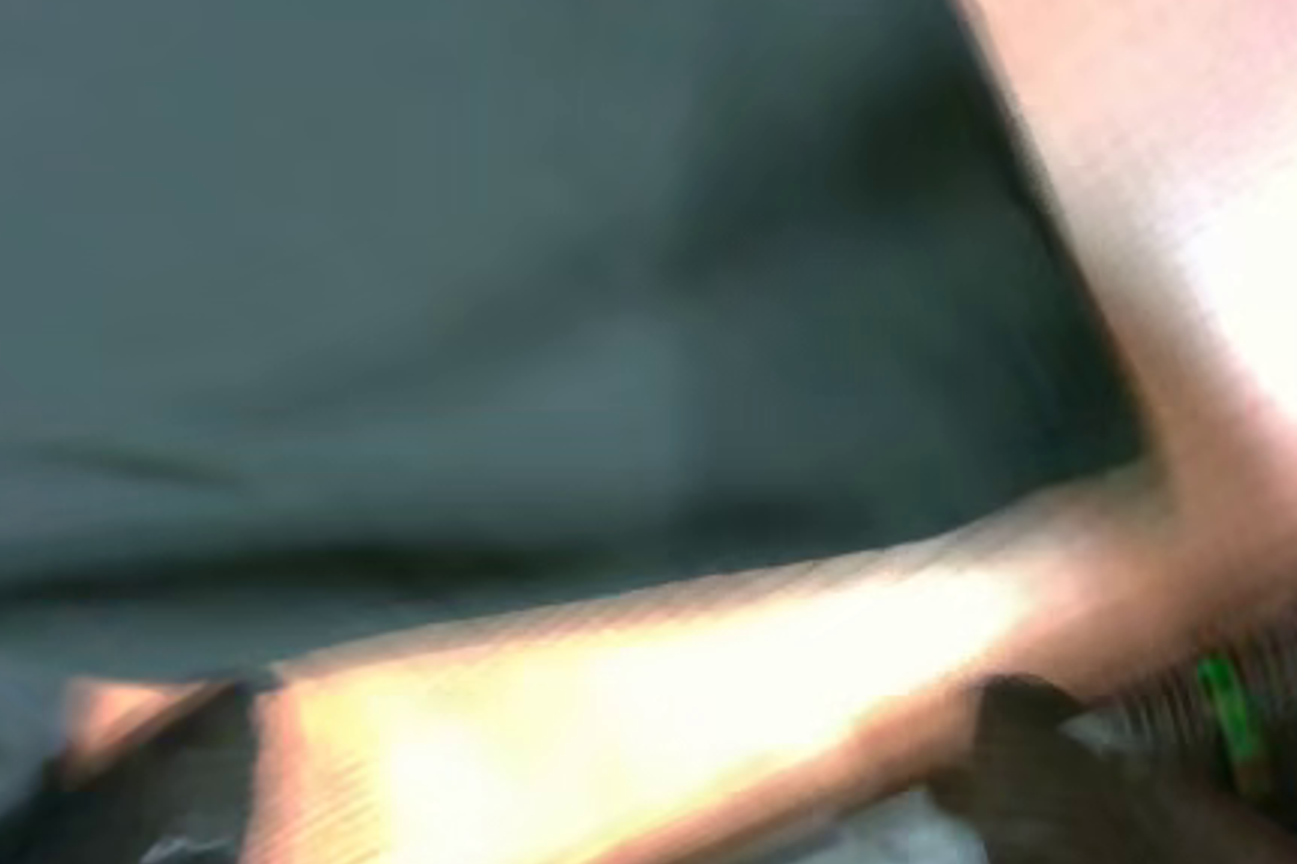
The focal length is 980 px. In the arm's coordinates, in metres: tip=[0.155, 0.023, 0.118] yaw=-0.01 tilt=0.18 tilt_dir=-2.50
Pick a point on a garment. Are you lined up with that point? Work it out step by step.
Garment: at (356, 236)
Going straight down, the gripper lands at: (704, 215)
Gap right in the image ≈ -0.079 m
Gap up in the image ≈ -0.011 m
Image right, in the arm's axes = (cos(yaw), sin(yaw)) = (cos(-0.01), sin(-0.01)) = (1.000, -0.010)
Image up, in the arm's axes = (-sin(yaw), cos(yaw)) = (0.010, 1.000)
Move = gap right × image right + gap up × image up = -0.079 × (1.000, -0.010) + (-0.011) × (0.010, 1.000) = (-0.079, -0.010) m
New position = tip + move = (0.155, 0.023) + (-0.079, -0.010) = (0.076, 0.013) m
Length of the move = √((-0.079)² + (-0.010)²) = 0.080 m
Lined up (within 0.02 m)? 0.080 ≥ 0.02, so no
